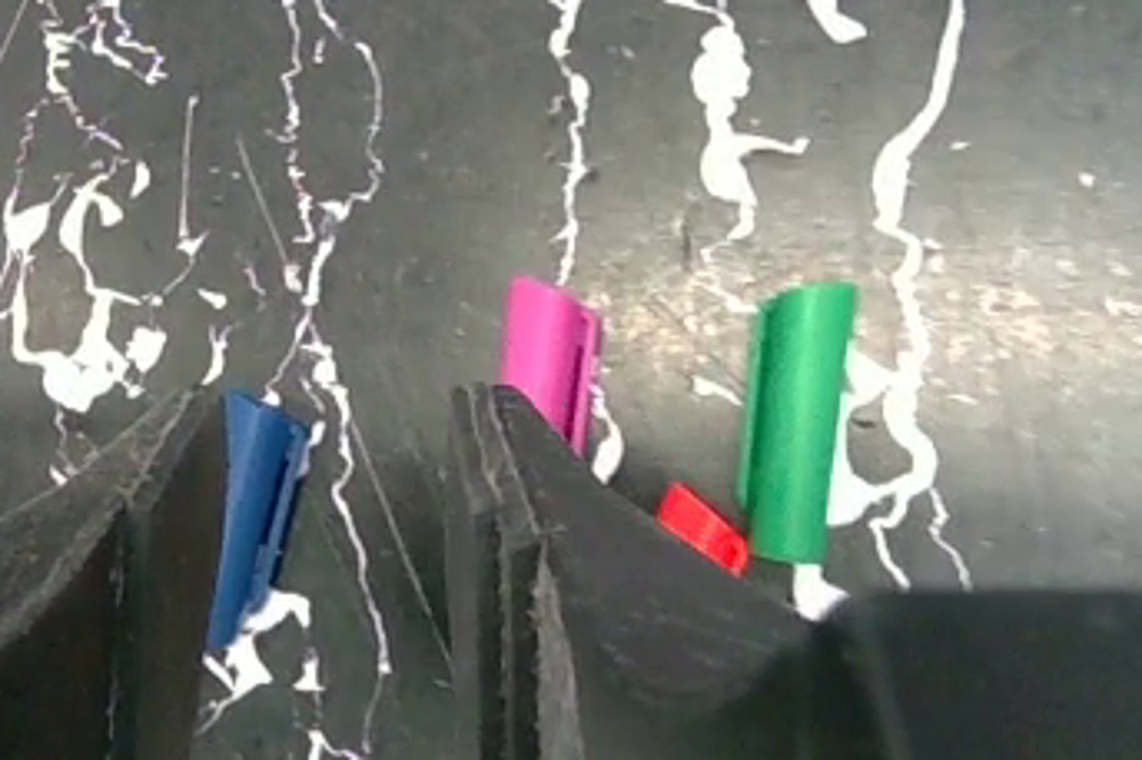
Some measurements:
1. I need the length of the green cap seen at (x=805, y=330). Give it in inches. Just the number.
1.6
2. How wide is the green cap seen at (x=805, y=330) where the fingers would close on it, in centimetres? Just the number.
1.4
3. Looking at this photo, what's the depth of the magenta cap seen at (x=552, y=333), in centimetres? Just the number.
20.3
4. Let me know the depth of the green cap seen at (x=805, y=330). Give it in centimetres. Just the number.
19.3
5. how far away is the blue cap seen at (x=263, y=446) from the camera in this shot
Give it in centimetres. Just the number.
21.5
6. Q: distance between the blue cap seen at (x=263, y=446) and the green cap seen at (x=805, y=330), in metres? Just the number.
0.088
